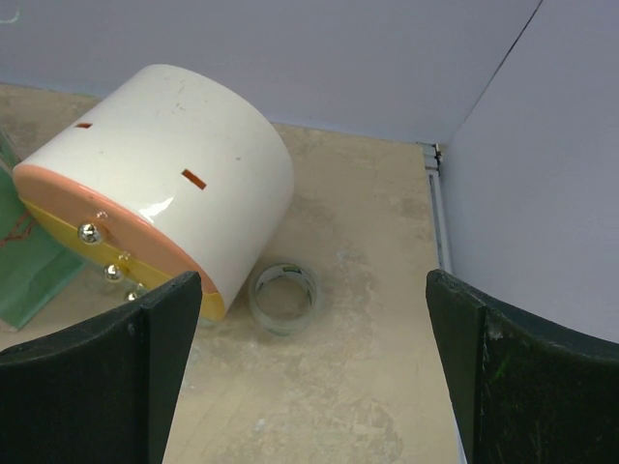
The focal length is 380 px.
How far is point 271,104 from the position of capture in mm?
685

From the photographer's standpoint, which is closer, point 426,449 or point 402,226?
point 426,449

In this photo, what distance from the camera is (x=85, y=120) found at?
342 mm

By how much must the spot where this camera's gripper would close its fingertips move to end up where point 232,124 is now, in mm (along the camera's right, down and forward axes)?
(-78, -123, 211)

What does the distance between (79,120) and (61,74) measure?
41.2 cm

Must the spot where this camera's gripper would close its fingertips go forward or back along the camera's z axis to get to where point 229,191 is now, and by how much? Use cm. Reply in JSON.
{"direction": "forward", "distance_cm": 19.5}

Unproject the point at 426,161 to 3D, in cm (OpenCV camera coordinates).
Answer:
(21.1, -14.4, 72.7)

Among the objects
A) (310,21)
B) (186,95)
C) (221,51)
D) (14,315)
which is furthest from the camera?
(221,51)

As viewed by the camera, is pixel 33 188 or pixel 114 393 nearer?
pixel 114 393

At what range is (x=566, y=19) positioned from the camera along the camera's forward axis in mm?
452

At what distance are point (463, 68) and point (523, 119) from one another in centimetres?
15.2

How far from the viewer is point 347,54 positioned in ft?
1.957

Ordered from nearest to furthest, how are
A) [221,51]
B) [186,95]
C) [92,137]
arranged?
[92,137], [186,95], [221,51]

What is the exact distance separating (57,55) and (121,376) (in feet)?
2.410

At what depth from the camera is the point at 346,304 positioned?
54.6 cm

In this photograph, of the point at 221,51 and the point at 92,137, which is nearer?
the point at 92,137

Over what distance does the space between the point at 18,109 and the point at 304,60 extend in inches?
19.11

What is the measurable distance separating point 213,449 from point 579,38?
24.78 inches

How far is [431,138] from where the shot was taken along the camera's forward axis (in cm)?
73.5

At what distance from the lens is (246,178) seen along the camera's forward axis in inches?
14.15

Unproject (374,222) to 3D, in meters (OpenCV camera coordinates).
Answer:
(0.096, -0.024, 0.623)

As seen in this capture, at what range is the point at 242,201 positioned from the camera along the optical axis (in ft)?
1.169

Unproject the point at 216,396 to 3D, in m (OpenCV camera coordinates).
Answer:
(-0.122, 0.196, 0.463)

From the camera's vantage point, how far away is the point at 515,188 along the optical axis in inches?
19.90

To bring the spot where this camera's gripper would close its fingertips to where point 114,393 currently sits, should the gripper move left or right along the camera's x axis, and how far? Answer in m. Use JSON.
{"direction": "left", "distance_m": 0.045}

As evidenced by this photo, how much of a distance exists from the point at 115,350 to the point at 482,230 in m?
0.576

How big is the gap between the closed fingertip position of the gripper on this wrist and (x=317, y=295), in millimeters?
364
